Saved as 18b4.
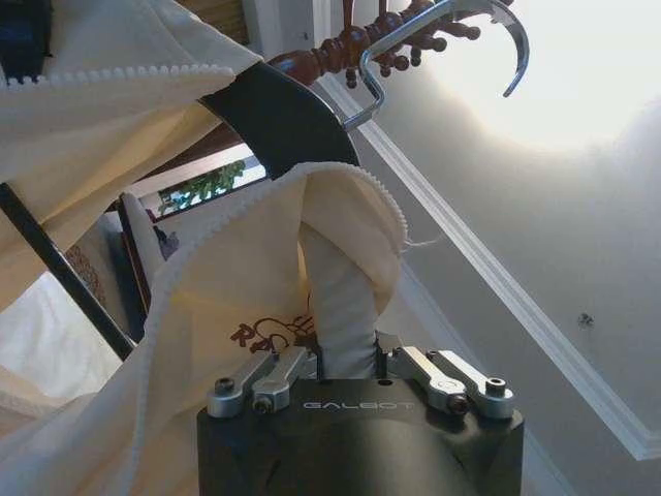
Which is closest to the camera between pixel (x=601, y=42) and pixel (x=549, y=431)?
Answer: pixel (x=601, y=42)
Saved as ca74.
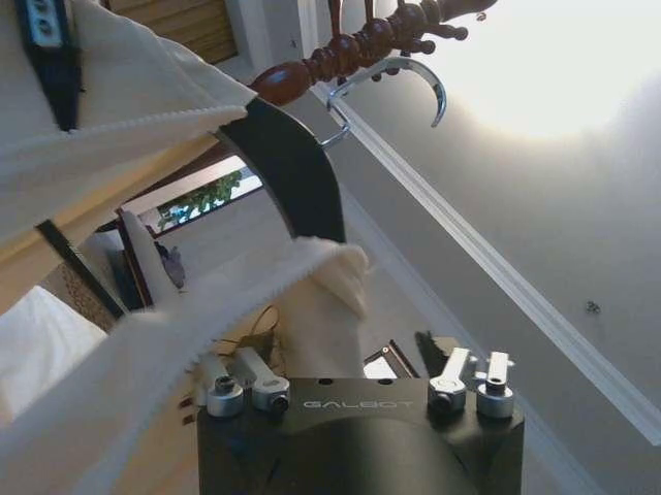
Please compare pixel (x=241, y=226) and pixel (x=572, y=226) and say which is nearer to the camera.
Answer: pixel (x=572, y=226)
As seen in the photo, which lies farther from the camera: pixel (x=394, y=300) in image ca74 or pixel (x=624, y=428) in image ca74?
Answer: pixel (x=394, y=300) in image ca74
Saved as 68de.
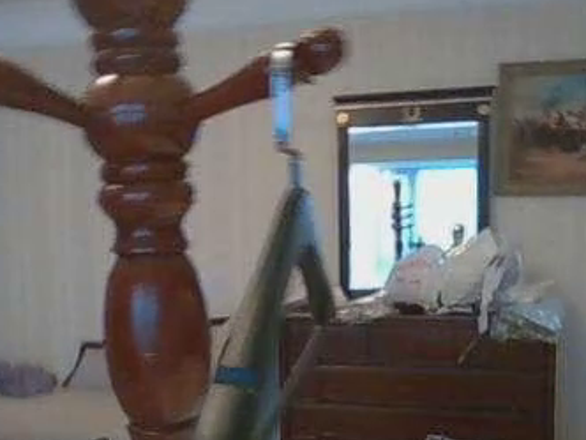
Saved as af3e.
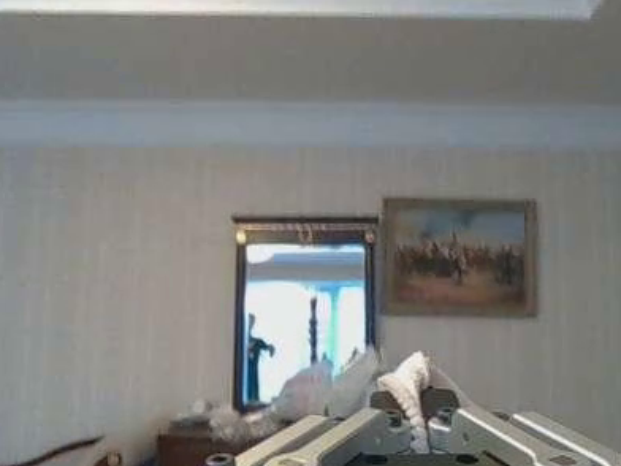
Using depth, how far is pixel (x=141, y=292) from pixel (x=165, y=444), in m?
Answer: 0.89
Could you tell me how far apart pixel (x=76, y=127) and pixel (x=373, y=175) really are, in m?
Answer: 1.59
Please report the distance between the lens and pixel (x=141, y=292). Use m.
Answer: 3.30
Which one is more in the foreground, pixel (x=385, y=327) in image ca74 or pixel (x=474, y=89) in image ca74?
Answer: pixel (x=474, y=89) in image ca74
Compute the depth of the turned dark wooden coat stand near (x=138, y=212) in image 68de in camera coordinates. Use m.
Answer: 0.49
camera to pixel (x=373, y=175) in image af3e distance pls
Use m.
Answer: 3.32
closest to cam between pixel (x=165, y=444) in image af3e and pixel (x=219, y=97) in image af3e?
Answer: pixel (x=165, y=444) in image af3e
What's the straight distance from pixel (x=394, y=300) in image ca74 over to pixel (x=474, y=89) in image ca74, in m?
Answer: 2.14
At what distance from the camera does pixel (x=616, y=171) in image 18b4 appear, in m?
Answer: 1.82
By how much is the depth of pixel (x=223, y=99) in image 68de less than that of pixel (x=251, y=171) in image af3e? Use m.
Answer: 2.88
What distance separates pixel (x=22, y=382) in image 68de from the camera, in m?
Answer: 3.53
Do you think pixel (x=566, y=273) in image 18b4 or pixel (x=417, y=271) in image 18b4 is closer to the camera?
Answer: pixel (x=566, y=273) in image 18b4
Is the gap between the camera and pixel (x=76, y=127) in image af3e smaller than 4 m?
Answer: yes
